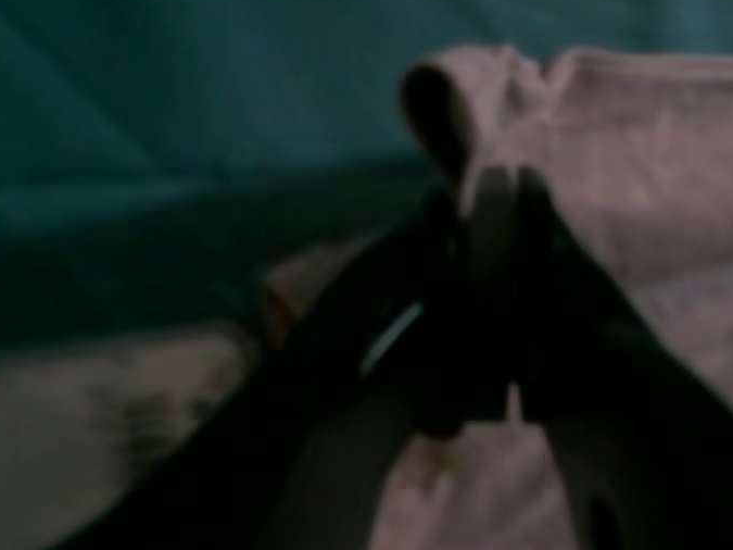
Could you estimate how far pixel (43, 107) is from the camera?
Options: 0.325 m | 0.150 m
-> 0.150 m
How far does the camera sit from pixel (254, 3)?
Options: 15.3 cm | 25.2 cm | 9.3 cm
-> 15.3 cm
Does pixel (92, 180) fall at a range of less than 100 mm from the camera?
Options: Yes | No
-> No
